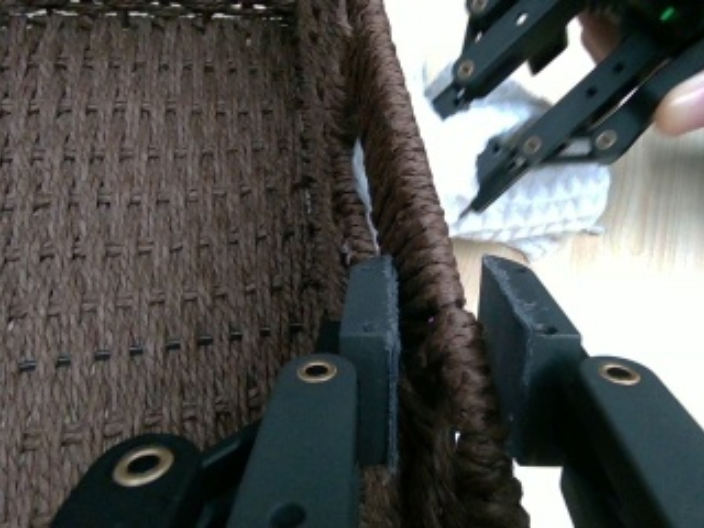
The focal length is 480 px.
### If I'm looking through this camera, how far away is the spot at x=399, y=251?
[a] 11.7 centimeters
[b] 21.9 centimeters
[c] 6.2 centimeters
a

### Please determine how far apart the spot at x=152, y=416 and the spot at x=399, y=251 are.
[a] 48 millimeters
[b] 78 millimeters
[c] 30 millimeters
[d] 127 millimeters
d

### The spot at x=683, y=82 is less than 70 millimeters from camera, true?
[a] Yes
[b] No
b

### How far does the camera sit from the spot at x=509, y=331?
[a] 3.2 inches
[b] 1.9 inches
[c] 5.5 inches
a

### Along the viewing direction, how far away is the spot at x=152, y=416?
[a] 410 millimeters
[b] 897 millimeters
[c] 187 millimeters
c

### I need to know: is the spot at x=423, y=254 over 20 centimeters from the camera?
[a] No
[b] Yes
a

